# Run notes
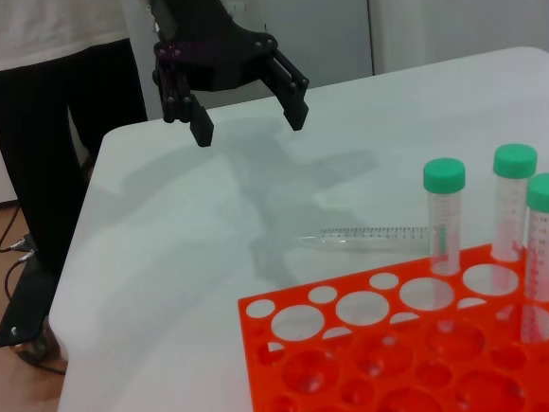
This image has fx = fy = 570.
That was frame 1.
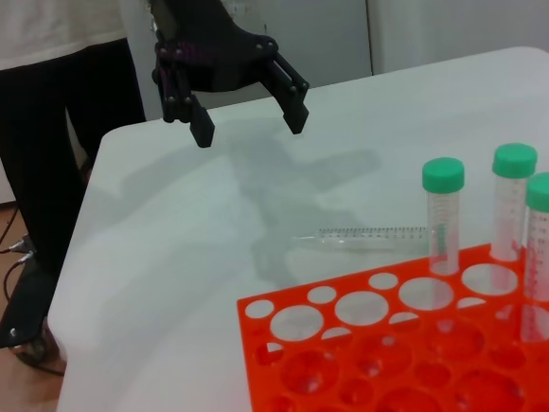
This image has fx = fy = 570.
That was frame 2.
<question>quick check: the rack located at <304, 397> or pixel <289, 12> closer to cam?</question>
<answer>The rack located at <304, 397>.</answer>
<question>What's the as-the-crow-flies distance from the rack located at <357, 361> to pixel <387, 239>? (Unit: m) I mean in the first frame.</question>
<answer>0.203 m.</answer>
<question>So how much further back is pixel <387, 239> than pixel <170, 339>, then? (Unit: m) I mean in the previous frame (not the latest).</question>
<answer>0.068 m.</answer>
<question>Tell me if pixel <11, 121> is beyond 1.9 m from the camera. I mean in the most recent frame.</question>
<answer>No.</answer>
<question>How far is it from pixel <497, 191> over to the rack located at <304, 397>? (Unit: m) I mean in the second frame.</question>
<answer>0.149 m.</answer>
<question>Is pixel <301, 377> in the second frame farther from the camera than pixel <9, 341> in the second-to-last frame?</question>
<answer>No.</answer>
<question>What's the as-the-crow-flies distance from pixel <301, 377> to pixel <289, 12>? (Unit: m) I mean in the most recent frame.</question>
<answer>1.805 m.</answer>
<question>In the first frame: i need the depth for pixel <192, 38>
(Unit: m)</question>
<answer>0.413 m.</answer>
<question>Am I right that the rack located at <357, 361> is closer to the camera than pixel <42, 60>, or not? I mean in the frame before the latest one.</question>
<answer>Yes.</answer>
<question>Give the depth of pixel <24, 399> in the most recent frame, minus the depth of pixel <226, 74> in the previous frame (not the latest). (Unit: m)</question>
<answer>1.062 m.</answer>
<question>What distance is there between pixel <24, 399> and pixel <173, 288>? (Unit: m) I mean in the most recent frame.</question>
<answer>1.251 m.</answer>
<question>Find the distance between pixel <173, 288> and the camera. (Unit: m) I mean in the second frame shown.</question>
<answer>0.457 m.</answer>
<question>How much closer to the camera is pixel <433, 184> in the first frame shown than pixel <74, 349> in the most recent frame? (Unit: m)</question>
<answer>0.117 m.</answer>
